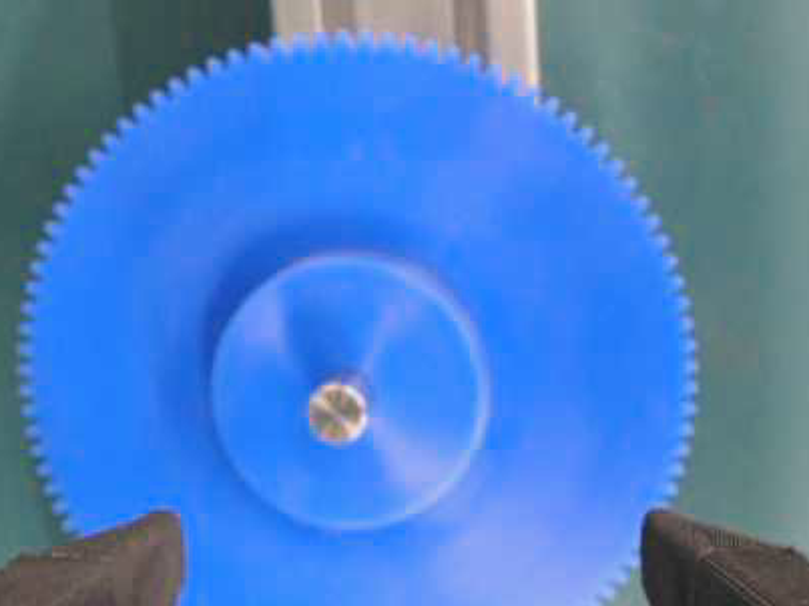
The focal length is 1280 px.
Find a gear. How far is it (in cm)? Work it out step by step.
Position in the image: (490, 304)
Edge pixels: (24, 408), (688, 317)
Size in the image = √((688 − 24)² + (408 − 317)²) = 670 px
True size ≈ 15.2 cm
Depth = focal length × true size ÷ size in the image = 1280 × 15.2 ÷ 670 = 29.0 cm
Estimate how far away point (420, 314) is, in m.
0.277
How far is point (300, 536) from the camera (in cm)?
29.6
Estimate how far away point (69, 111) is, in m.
0.325
